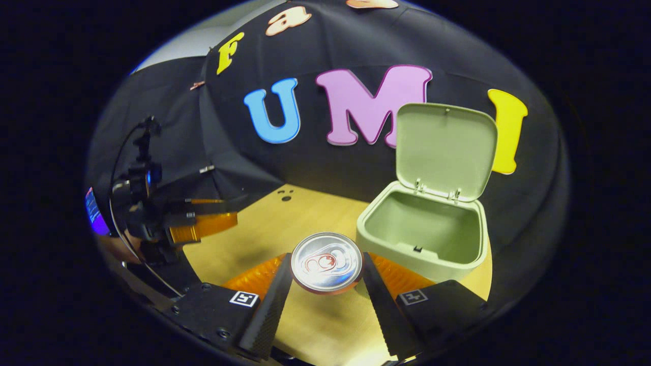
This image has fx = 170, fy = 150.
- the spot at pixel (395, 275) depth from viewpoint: 3.8 in
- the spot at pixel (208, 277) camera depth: 14.3 in
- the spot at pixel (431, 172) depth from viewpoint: 10.5 in
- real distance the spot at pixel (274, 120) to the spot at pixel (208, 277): 28.2 in
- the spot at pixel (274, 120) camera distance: 22.4 in
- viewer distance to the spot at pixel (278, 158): 29.4 in
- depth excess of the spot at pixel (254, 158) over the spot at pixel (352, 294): 18.5 in
